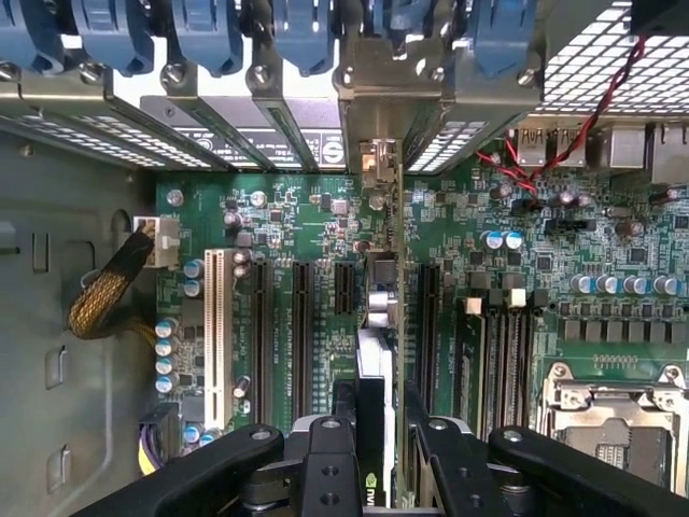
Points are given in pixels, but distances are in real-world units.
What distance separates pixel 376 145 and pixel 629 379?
0.175 m

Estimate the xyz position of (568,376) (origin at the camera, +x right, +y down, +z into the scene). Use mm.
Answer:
(111, 56, 209)

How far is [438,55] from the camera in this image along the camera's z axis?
0.097m

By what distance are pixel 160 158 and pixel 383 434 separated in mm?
138

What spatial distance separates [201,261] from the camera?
20.8 cm

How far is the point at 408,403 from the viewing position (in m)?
0.135

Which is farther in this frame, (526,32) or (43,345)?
(43,345)

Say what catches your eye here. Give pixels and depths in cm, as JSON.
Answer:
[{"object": "CPU socket", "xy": [608, 415], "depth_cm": 20.7}]

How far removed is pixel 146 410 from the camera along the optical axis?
213 mm

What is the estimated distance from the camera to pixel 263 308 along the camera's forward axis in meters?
0.205

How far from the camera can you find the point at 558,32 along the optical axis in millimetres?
103

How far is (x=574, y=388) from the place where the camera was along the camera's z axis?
207mm

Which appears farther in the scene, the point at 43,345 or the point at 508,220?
the point at 508,220

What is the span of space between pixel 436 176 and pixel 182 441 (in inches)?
7.09

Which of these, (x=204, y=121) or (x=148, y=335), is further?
(x=148, y=335)

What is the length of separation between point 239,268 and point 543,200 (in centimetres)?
14.2

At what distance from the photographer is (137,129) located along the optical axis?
130mm

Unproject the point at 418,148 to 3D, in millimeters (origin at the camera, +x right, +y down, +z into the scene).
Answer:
(25, -39, 145)
